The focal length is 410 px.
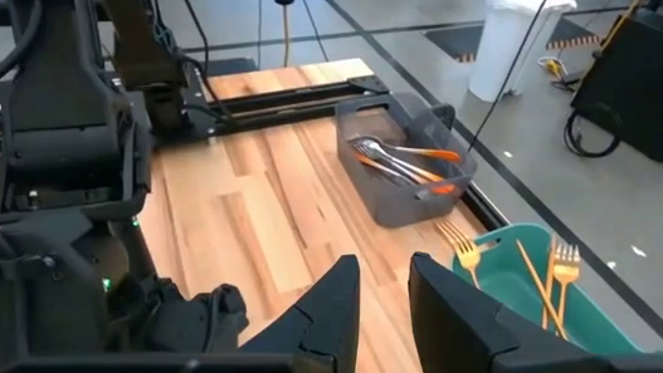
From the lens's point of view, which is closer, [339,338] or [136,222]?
[339,338]

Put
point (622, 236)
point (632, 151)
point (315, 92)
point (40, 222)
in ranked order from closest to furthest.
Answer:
1. point (40, 222)
2. point (315, 92)
3. point (622, 236)
4. point (632, 151)

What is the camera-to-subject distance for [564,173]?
197.1 centimetres

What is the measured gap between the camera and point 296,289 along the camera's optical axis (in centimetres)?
46.5

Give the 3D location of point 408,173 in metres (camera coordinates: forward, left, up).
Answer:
(0.595, -0.113, 0.018)

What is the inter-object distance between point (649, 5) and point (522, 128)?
5.140 feet

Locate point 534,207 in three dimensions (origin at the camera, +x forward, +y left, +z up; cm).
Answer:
(178.3, -90.9, -9.6)

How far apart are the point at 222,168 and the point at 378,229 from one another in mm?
245

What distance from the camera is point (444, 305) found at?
0.079 m

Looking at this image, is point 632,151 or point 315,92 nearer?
point 315,92

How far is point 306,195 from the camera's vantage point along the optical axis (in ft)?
1.889

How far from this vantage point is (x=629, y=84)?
2020 millimetres

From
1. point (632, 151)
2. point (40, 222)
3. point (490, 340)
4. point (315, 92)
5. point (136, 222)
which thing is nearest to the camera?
point (490, 340)

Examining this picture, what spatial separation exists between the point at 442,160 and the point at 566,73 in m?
2.680

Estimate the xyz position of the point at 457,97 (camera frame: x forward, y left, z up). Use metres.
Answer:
(2.429, -0.756, 0.535)

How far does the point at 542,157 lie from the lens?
6.737 feet

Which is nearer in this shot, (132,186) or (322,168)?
(132,186)

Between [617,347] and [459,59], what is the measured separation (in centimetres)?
267.1

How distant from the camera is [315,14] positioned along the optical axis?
320.4 centimetres

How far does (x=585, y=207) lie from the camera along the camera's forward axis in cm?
180.3

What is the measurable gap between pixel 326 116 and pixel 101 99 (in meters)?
0.482

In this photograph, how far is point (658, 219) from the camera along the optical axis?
1.777 meters

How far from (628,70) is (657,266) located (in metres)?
1.022
